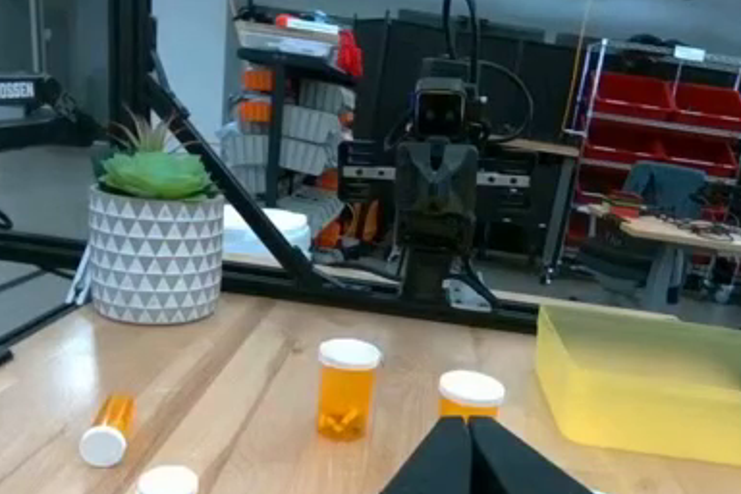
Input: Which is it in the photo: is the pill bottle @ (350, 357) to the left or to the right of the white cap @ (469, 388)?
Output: left
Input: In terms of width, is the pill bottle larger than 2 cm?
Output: Yes
